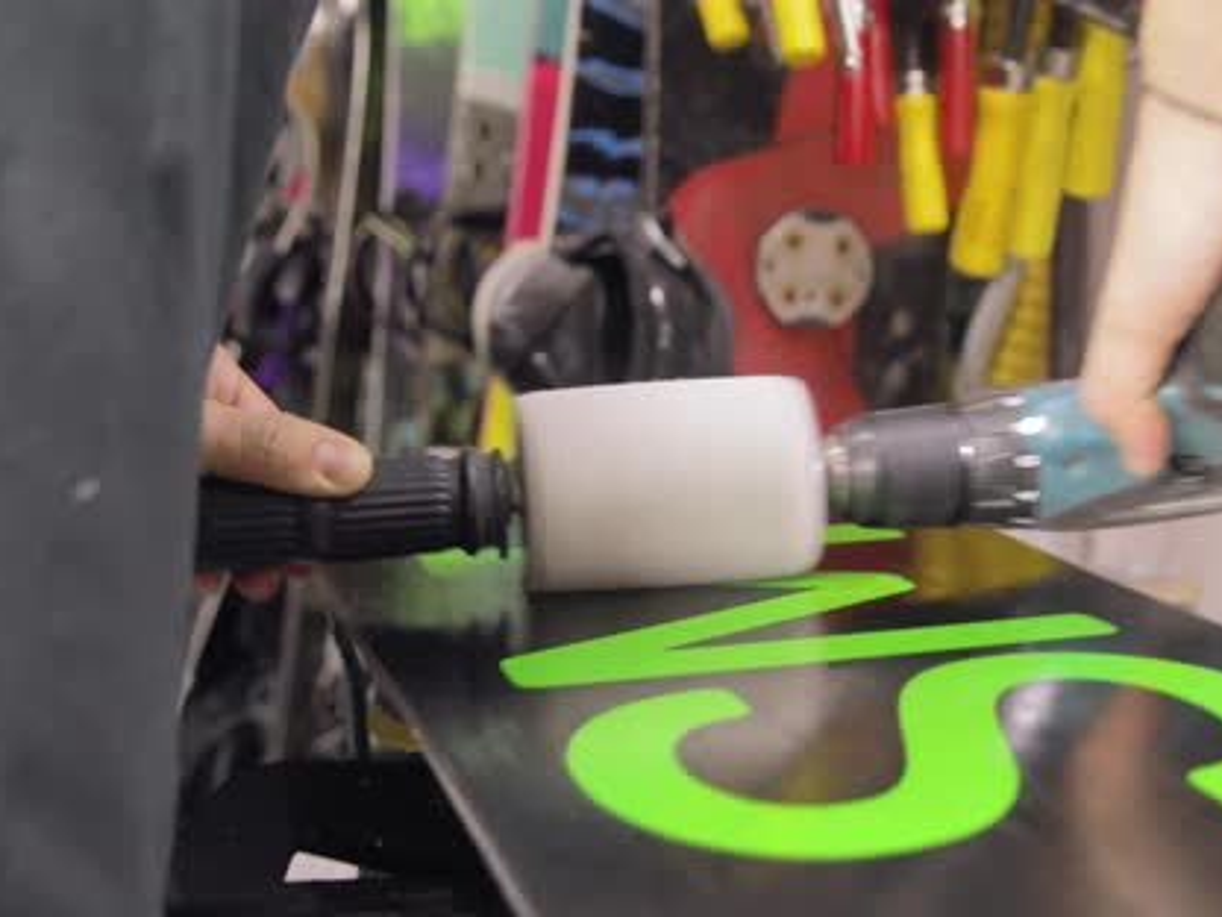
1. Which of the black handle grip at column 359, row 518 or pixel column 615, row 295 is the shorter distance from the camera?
the black handle grip at column 359, row 518
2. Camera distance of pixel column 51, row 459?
48.9 cm
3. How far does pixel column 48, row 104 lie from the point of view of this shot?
48.7 cm
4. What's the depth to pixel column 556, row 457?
75.3 cm
